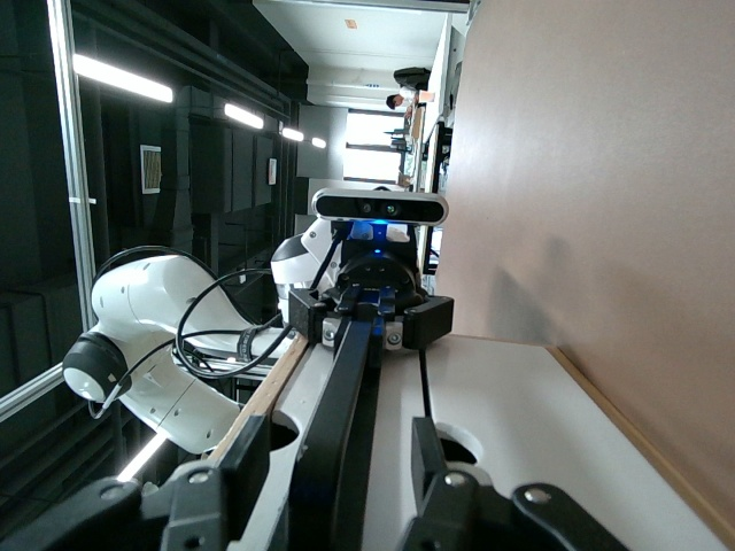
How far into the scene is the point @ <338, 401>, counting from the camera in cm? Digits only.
17.0

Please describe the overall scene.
The view is turned on its side and shows an indoor workspace with a white robotic arm, black cables and a dark gripper in the foreground. A pale surface with round holes lies beneath the gripper, next to a large plain beige surface. In the background there are a dark ceiling with bright strip lights, windows and a person near some desks.

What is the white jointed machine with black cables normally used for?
It is a robotic arm, normally used to move and manipulate objects automatically.

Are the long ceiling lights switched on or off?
Switched on

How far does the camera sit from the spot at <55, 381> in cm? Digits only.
135.3

